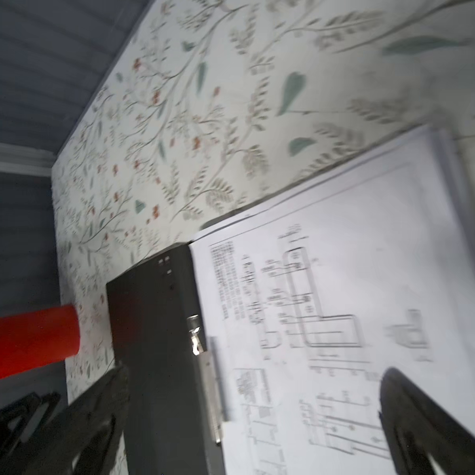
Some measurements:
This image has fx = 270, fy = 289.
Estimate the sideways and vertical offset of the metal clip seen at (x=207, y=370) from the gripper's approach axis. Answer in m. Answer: left: 0.04 meters, down: 0.14 meters
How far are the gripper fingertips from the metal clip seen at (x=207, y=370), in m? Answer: about 0.19 meters
